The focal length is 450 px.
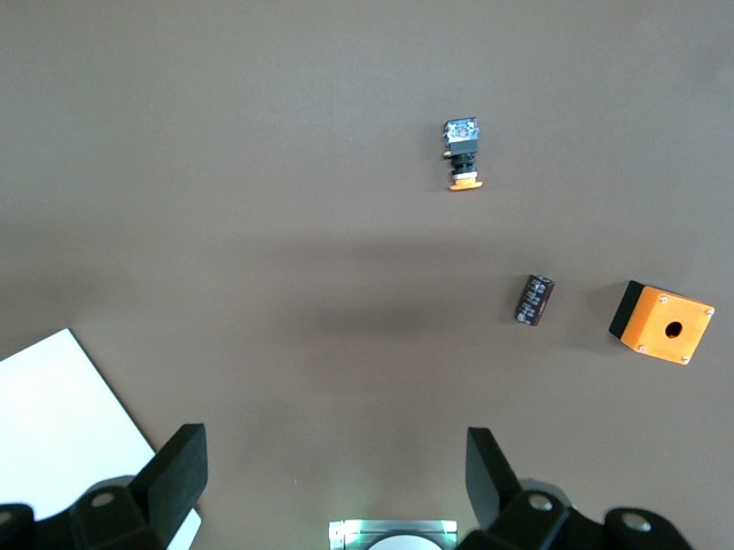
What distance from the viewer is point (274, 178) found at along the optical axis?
0.55 m

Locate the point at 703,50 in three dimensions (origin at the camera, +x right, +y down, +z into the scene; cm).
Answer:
(38.4, -26.0, 50.7)

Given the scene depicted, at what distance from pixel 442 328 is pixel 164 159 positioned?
414 mm

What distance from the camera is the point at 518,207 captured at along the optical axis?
556mm

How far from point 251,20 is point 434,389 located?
0.52m

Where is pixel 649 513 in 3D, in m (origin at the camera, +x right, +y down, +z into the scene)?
(0.062, 0.053, 0.097)

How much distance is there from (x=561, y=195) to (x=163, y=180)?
19.57 inches

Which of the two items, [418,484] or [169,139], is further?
[418,484]

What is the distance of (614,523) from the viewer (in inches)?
3.78

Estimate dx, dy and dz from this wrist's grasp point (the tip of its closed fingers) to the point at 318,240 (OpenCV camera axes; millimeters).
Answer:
(-55, -107, 405)

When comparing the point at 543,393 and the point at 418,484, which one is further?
the point at 418,484

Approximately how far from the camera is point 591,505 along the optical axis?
2.199 feet

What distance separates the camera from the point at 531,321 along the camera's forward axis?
56.7 centimetres

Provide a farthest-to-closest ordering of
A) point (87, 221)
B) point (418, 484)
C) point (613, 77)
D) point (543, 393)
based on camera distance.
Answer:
point (418, 484) > point (543, 393) > point (87, 221) > point (613, 77)

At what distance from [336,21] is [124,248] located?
387 millimetres

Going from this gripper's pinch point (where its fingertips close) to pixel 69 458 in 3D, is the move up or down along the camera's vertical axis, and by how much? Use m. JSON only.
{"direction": "down", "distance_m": 0.152}

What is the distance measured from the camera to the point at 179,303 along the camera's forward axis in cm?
59.3

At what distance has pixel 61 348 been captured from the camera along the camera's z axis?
1.884ft

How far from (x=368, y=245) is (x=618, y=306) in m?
0.34

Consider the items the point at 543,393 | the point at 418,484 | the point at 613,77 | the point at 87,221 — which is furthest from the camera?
the point at 418,484

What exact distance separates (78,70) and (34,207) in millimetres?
182

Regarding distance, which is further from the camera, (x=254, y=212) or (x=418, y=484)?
(x=418, y=484)

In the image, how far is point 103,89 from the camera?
0.53 m

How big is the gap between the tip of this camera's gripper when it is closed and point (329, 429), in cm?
50.5

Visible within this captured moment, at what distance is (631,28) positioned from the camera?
0.50 metres

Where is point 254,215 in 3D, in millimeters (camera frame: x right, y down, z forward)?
(-147, -77, 562)

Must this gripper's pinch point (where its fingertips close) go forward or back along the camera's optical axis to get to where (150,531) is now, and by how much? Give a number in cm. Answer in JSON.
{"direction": "back", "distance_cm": 7.3}
